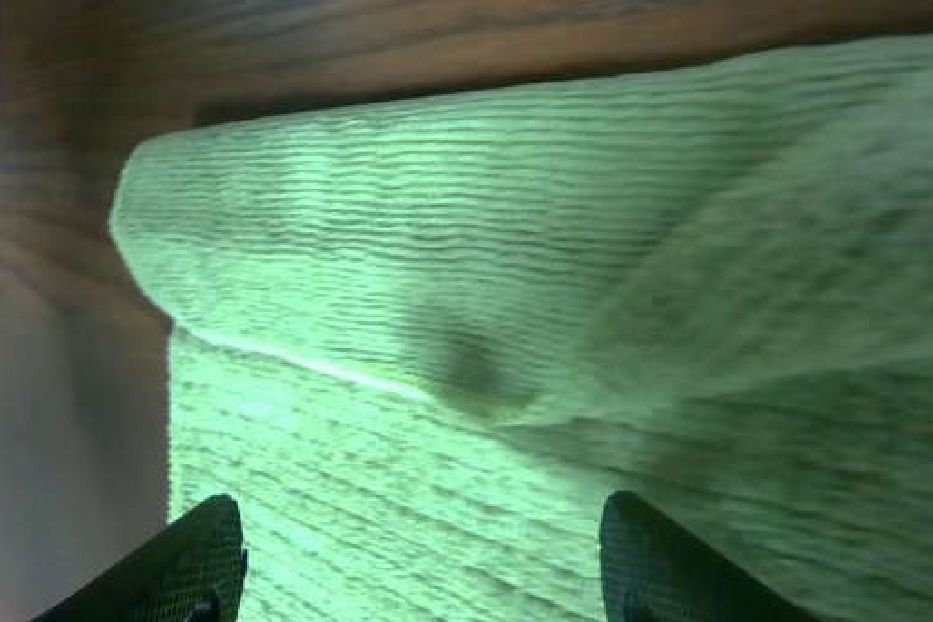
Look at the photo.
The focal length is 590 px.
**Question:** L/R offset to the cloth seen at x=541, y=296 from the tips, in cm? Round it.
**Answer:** Right 2 cm.

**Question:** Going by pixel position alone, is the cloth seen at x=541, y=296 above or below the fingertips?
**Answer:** Above.

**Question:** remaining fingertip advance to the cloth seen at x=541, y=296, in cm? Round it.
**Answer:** 3 cm.

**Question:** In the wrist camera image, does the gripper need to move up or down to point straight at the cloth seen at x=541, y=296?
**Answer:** Up.

